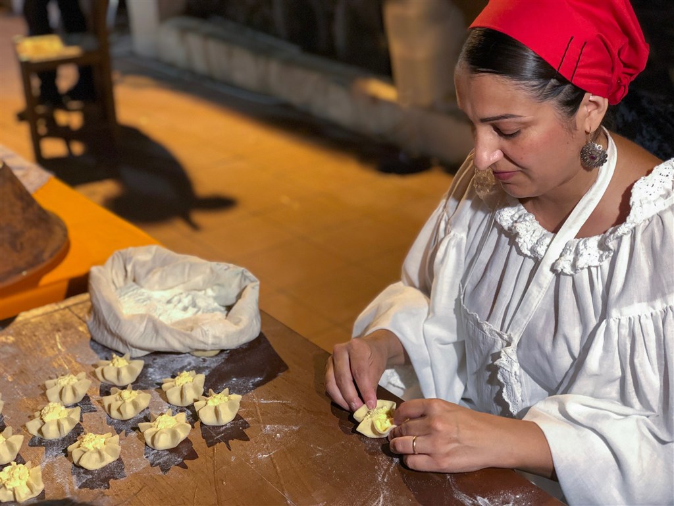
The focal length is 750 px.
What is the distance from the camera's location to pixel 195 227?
15.0 feet

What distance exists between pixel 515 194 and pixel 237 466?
27.8 inches

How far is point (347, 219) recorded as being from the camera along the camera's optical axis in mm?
4562

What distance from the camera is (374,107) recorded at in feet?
18.3

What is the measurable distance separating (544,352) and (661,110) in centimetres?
80

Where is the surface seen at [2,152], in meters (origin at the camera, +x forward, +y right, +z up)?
(2.45, -1.10, 0.33)

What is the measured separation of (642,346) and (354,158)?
169 inches

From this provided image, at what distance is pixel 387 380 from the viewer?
5.97 ft

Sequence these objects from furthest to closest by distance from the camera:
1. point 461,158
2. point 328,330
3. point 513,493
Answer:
point 461,158 → point 328,330 → point 513,493

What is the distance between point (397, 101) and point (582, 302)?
4.10m

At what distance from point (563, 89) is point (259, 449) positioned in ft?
2.65

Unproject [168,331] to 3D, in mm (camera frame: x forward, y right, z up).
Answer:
(1535, -348, -162)

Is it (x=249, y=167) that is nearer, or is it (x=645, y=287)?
(x=645, y=287)

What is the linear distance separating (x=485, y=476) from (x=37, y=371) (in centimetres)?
90

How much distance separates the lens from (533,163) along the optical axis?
4.37 feet

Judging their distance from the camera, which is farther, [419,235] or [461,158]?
[461,158]

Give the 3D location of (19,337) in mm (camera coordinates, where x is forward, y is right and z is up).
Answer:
(1619, -690, -182)

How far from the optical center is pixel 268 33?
643 cm

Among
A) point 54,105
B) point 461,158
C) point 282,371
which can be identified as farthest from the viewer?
point 54,105

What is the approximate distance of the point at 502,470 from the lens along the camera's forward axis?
123 cm

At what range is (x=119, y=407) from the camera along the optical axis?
1.36 metres

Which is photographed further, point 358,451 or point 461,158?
point 461,158

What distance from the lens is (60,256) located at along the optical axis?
76.5 inches
